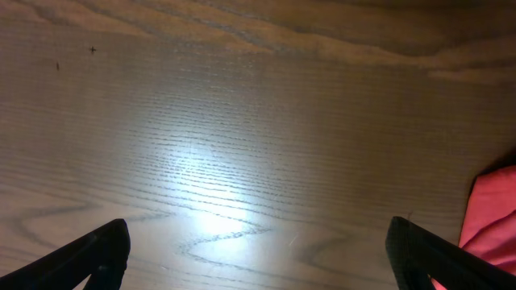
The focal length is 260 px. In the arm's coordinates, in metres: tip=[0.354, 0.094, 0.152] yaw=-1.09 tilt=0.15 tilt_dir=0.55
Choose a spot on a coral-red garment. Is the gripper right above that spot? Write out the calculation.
Coral-red garment: pixel (488, 234)
Spot straight below the gripper: (258, 133)
Gap right in the picture: about 0.242 m
Gap up in the picture: about -0.103 m
Picture right, in the arm's axes = (cos(yaw), sin(yaw)) = (cos(-1.09), sin(-1.09)) = (0.462, -0.887)
Picture up, in the arm's axes = (-sin(yaw), cos(yaw)) = (0.887, 0.462)
Move = gap right * picture right + gap up * picture up = 0.242 * (0.462, -0.887) + (-0.103) * (0.887, 0.462) = (0.020, -0.262) m
Goal = tip + move = (0.354, 0.094) + (0.020, -0.262) = (0.374, -0.168) m
Length of the move = sqrt(0.020^2 + (-0.262)^2) = 0.263 m
Lined up (within 0.02 m)? 0.263 >= 0.02, so no
